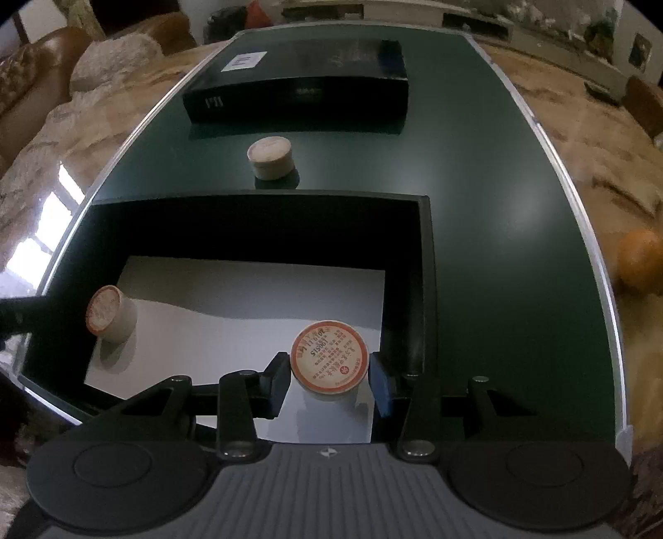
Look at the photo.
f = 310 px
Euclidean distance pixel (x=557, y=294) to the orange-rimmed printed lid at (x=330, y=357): 18.5 centimeters
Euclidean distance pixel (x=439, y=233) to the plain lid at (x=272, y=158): 15.0 centimeters
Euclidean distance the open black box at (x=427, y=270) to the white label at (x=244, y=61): 37.1 centimeters
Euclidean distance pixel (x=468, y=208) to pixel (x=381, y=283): 10.8 centimeters
